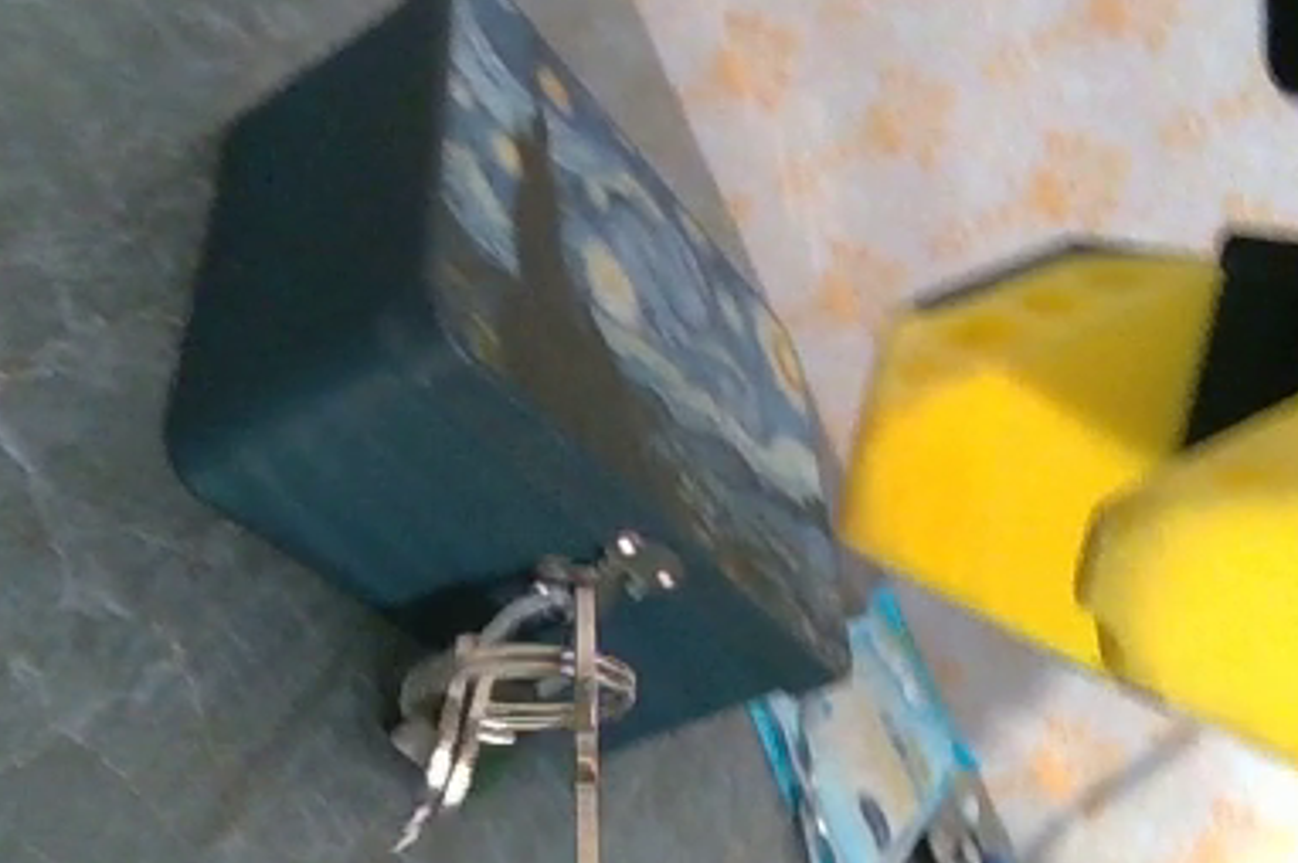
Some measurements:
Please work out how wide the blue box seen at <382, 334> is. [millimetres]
I'd say 193 millimetres.
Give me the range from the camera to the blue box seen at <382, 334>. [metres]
Roughly 0.247 metres from the viewpoint.
